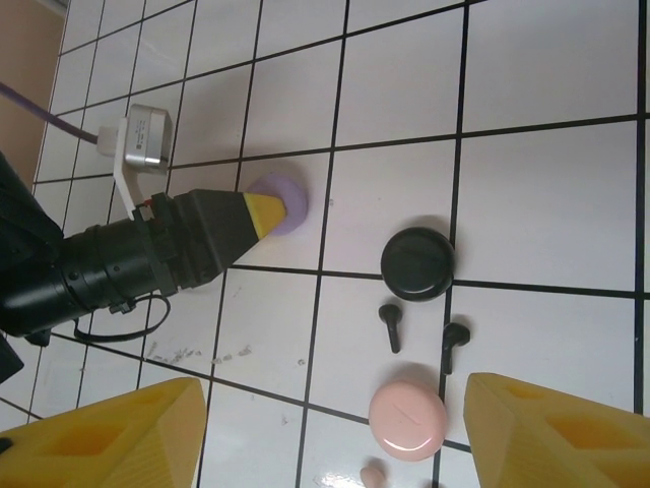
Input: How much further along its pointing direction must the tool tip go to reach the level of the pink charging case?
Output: 10.3 centimetres
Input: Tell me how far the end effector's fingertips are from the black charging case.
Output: 17.5 centimetres
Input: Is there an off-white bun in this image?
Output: no
